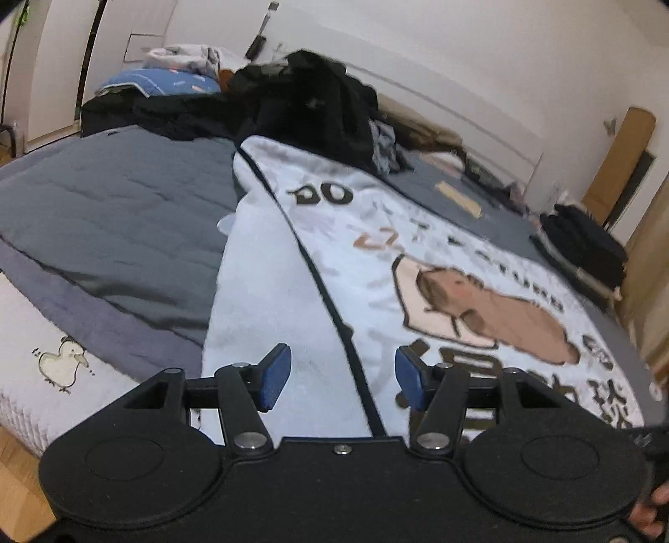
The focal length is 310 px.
Relative to the camera, is the grey quilt @ (105, 222) nearer than the pale blue fleece blanket @ (418, 259)? Write 1 for yes and 0 for no. 1
How much larger is the depth of pixel (418, 130) than that of pixel (471, 311) in inches? A rough figure will do. Roughly 43 inches
Let me check the distance from the pale blue fleece blanket @ (418, 259) to the grey quilt @ (105, 222). Use inches. A rough figure will do. Roughly 17 inches
So how far away from us is pixel (538, 401) in this picture in inches? A rough figure will do. Roughly 3 inches
What's the 3D distance pixel (298, 22) to pixel (519, 59) in inches? A rough figure will do. Roughly 58 inches
